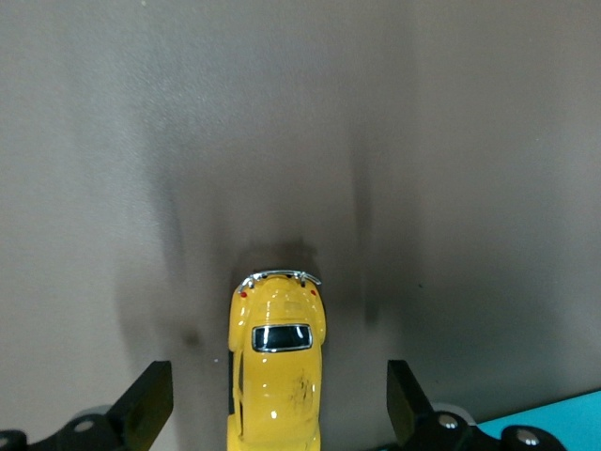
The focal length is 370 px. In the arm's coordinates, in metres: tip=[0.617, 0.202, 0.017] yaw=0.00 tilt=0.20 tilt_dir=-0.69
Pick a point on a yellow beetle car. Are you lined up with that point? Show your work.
Yellow beetle car: pixel (277, 361)
Spot straight below the gripper: (280, 367)
Offset right in the picture ≈ -0.002 m
Offset up in the picture ≈ 0.013 m
Picture right, in the arm's axes = (cos(yaw), sin(yaw)) = (cos(0.00), sin(0.00)) = (1.000, 0.000)
Picture up, in the arm's axes = (-sin(yaw), cos(yaw)) = (0.000, 1.000)
Move = offset right × picture right + offset up × picture up = -0.002 × (1.000, 0.000) + 0.013 × (0.000, 1.000) = (-0.002, 0.013) m
Target = tip + move = (0.617, 0.202) + (-0.002, 0.013) = (0.615, 0.215) m
Length of the move = √((-0.002)² + 0.013²) = 0.013 m
Lined up (within 0.02 m)? 0.013 < 0.02, so yes
